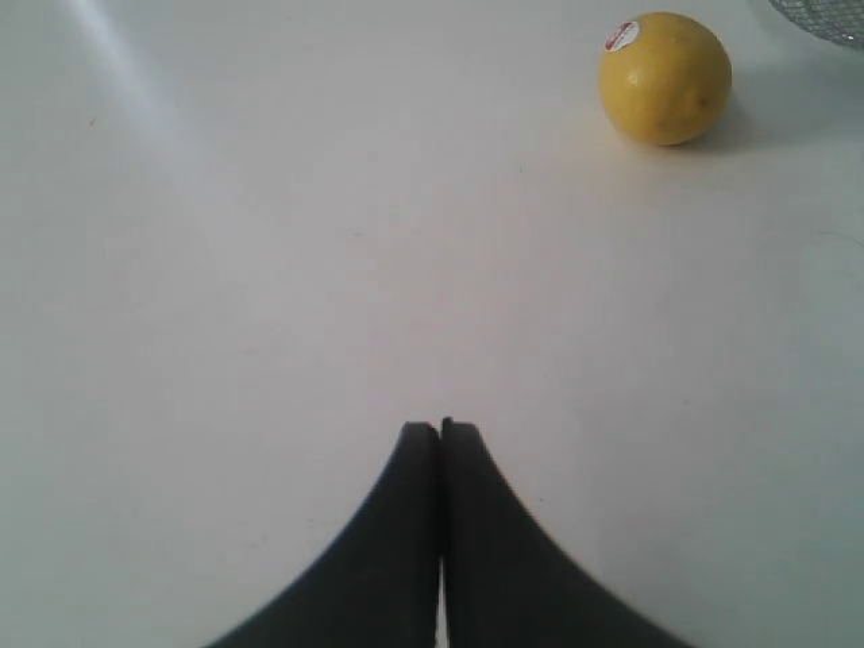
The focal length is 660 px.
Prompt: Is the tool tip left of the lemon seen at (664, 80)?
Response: Yes

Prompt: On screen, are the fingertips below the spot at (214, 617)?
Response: No

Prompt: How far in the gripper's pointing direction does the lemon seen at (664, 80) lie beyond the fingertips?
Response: Approx. 201 mm

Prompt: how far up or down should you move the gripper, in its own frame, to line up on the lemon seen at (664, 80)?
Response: Up by 57 mm

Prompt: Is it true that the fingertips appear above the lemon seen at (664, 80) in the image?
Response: No

